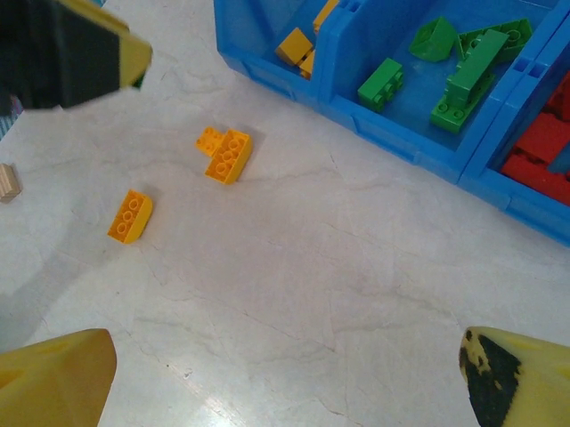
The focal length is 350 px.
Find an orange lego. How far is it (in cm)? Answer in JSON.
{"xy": [230, 157], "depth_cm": 41.4}
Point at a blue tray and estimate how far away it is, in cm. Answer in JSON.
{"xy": [547, 215], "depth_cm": 26.9}
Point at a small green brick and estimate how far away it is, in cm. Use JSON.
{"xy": [432, 44], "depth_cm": 36.0}
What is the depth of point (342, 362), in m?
0.33
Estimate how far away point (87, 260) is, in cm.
45.4
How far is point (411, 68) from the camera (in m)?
0.39
